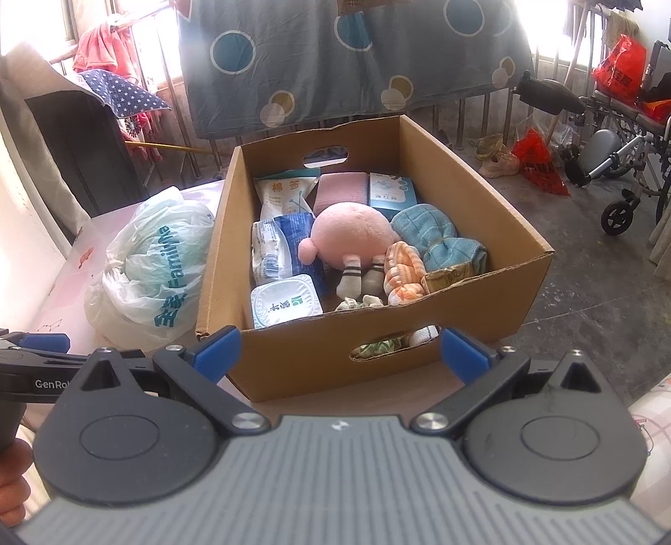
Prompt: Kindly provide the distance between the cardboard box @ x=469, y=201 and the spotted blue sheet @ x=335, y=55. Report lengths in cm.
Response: About 124.2 centimeters

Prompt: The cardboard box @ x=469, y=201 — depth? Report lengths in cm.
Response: About 35.8 centimeters

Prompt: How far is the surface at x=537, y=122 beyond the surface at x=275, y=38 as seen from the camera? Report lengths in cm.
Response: About 21.1 centimeters

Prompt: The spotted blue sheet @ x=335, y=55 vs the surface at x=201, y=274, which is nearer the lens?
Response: The surface at x=201, y=274

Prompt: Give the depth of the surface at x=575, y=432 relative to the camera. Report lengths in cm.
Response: About 4.2 centimeters

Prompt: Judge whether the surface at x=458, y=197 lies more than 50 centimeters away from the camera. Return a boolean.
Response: False

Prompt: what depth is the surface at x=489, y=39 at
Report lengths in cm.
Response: About 113.6 centimeters

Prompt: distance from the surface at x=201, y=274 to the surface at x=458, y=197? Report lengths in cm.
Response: About 35.0 centimeters

